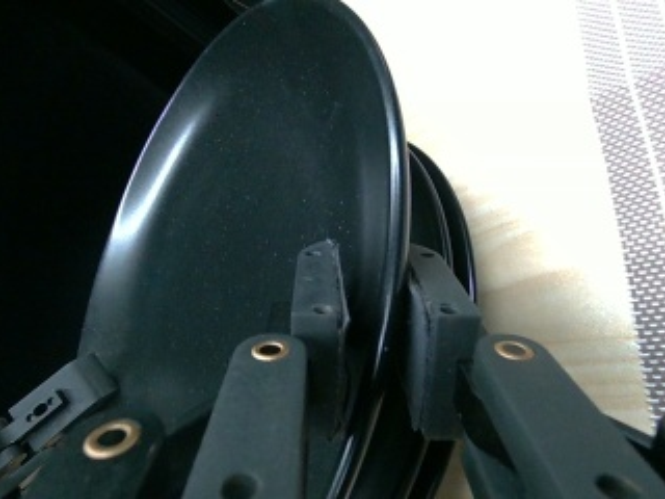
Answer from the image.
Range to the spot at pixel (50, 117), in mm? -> Around 1246 mm
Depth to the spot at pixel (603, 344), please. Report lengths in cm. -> Around 12.4 cm
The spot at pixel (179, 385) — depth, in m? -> Around 0.185 m
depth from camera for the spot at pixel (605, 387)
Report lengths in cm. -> Around 12.0 cm
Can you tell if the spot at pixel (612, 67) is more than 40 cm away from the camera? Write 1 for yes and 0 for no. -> 0
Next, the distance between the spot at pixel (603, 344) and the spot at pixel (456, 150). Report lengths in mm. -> Around 102 mm
